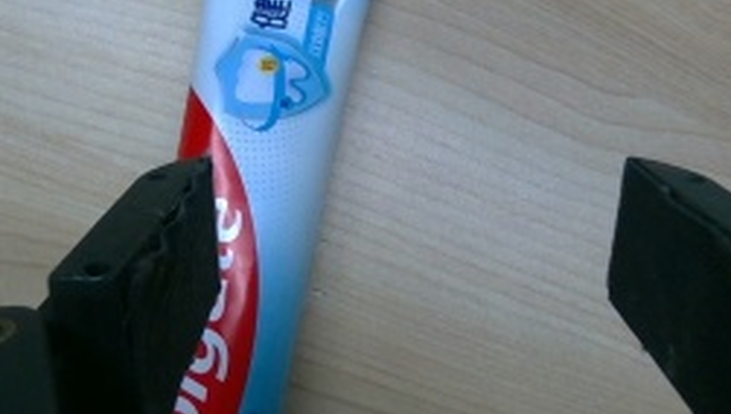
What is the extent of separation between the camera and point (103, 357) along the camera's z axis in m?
0.068

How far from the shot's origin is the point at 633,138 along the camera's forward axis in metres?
0.203

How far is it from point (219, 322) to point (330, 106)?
0.212 feet

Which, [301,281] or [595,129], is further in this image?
[595,129]

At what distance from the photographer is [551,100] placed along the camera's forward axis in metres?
0.202

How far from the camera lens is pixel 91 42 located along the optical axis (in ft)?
0.630

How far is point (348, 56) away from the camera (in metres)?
0.182

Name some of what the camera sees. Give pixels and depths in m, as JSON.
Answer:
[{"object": "toothpaste tube", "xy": [278, 126], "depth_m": 0.168}]

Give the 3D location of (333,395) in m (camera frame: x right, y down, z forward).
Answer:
(-0.009, 0.054, 0.189)

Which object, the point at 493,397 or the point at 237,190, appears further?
the point at 493,397

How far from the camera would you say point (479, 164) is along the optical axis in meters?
0.198

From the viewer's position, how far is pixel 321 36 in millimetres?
177

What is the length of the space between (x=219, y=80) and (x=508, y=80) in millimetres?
92

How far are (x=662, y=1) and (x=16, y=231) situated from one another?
0.217 metres

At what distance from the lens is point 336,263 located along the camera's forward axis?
0.629ft

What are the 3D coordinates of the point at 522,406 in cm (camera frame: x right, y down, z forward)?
(4.7, 5.9, 19.3)

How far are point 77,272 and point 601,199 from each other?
0.170 m
